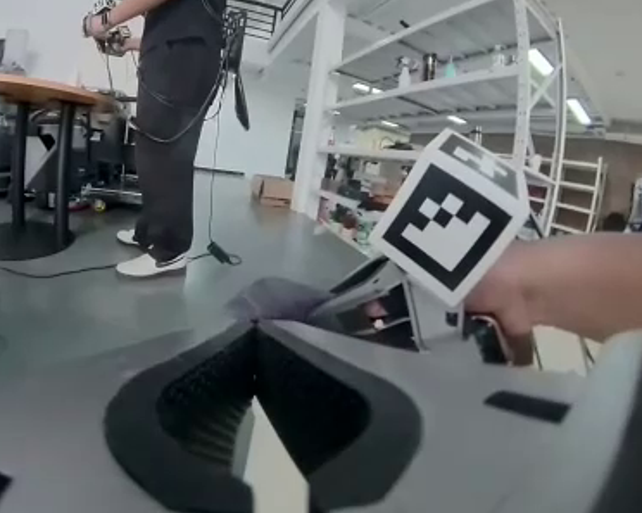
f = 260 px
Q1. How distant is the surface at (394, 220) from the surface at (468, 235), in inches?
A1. Around 1.6 inches

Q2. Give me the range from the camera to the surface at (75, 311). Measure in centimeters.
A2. Around 62.0 centimeters

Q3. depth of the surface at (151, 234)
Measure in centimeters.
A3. Around 88.9 centimeters

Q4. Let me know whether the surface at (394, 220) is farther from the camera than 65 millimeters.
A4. Yes

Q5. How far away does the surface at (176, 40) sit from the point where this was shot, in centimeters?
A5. Around 60.2 centimeters

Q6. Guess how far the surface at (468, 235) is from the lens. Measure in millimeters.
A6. Around 135 millimeters

